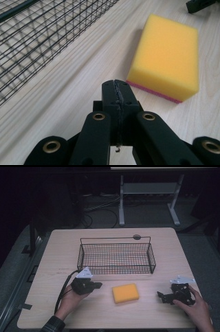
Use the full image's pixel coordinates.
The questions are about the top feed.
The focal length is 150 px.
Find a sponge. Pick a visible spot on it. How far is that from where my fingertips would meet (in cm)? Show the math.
Where the fingertips would meet: at (113, 92), depth ~ 11.4 cm
Sponge: at (166, 57), depth ~ 16.8 cm
Ahead = object depth - fingertip depth = 16.8 - 11.4 = 5.4 cm
Right of the fingertips ~ 6.4 cm
Down from the fingertips ~ -3.6 cm
Total distance = sqrt(ahead**2 + right**2 + down**2) = sqrt(5.4**2 + 6.4**2 + (-3.6)**2) = 9.1 cm
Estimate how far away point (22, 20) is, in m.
0.207
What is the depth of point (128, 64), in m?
0.194
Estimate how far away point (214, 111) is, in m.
0.173
